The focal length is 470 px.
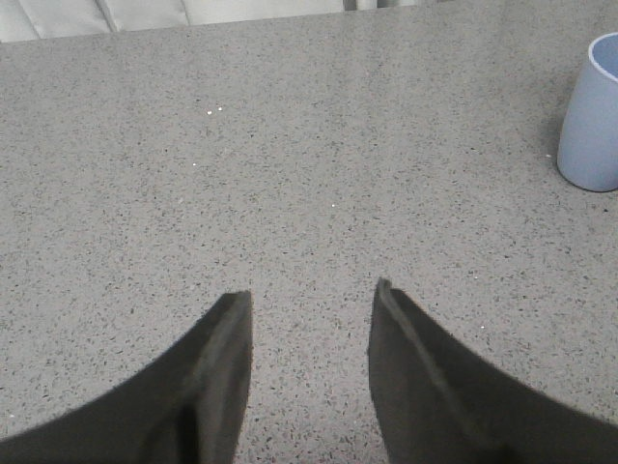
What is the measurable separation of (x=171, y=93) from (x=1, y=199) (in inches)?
7.45

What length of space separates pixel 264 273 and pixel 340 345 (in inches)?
3.10

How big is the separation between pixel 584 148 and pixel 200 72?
1.258 ft

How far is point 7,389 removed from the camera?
0.302 metres

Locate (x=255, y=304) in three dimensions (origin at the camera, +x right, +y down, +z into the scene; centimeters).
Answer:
(-3.8, 6.6, 33.3)

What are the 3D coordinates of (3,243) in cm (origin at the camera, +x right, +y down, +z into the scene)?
(-24.4, 2.6, 38.0)

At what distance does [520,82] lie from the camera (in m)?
0.490

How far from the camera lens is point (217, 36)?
57.6 cm

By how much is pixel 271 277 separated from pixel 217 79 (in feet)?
0.870

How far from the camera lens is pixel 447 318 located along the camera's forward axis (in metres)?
0.320

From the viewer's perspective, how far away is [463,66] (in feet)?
1.685

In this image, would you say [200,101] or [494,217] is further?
[200,101]

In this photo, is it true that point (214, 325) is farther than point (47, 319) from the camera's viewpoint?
No

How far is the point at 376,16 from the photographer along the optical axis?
59.1cm

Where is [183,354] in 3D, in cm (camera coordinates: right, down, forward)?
(-2.2, 2.6, 8.5)

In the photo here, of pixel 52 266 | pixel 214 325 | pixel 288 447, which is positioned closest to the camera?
pixel 214 325

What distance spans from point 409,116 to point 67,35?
434 mm

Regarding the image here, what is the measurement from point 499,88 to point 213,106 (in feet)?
0.958

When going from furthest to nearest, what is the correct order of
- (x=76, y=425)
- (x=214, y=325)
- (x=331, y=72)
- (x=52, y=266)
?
(x=331, y=72), (x=52, y=266), (x=214, y=325), (x=76, y=425)

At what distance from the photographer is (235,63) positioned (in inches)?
21.09

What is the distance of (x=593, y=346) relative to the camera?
11.97 inches

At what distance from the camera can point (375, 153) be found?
1.413ft

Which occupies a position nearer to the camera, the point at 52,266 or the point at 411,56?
the point at 52,266
